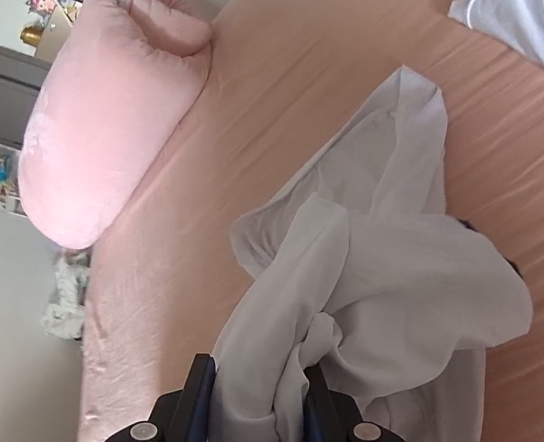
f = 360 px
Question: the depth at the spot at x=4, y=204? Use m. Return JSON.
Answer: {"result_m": 2.184}

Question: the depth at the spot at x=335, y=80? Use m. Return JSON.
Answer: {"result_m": 0.439}

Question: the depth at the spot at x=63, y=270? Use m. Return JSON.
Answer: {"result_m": 2.039}

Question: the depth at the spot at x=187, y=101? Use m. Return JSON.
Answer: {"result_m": 0.844}

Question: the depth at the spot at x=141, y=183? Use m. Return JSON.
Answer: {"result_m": 0.994}

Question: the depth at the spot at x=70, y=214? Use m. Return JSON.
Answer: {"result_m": 0.971}

